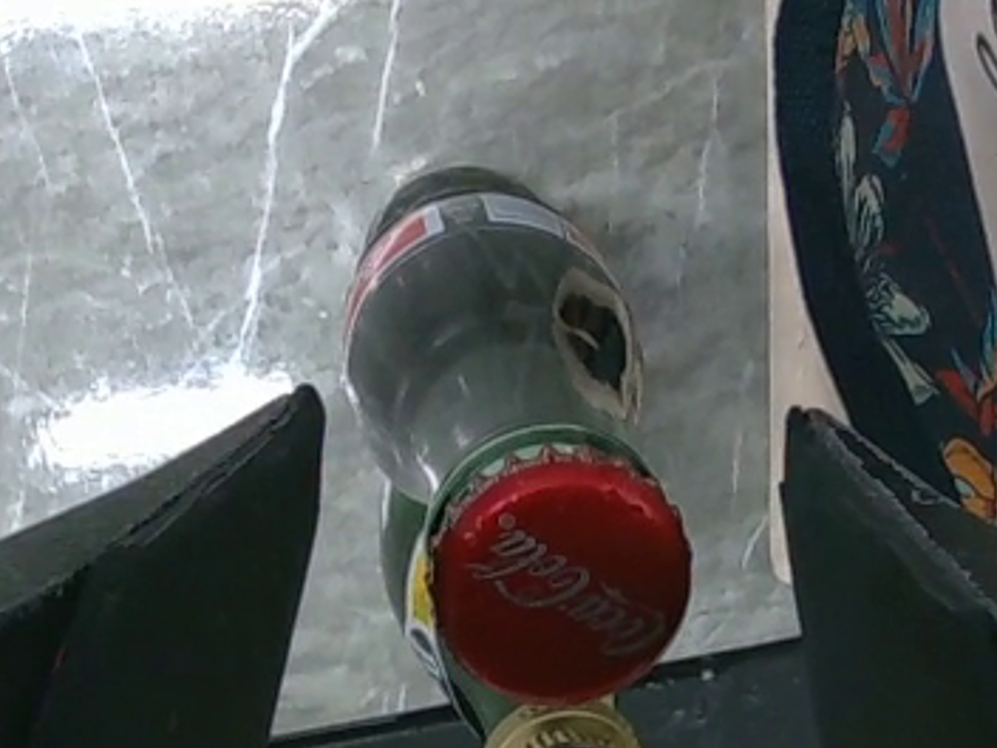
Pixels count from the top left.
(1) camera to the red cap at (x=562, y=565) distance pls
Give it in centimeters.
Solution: 11.2 cm
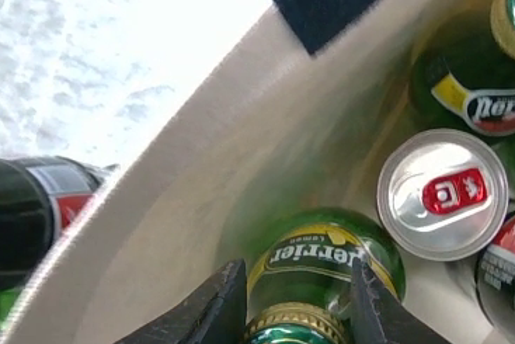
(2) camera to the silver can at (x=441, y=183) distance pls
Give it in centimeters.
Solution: 21.7 cm
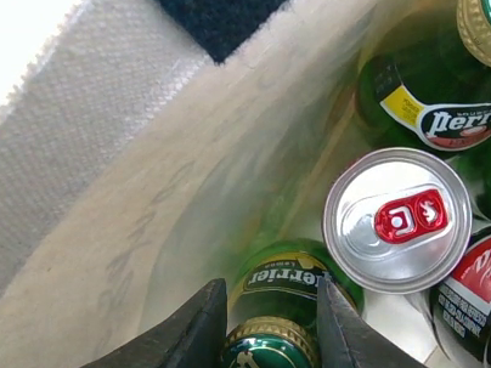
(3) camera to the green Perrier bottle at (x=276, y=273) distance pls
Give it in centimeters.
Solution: 17.8 cm
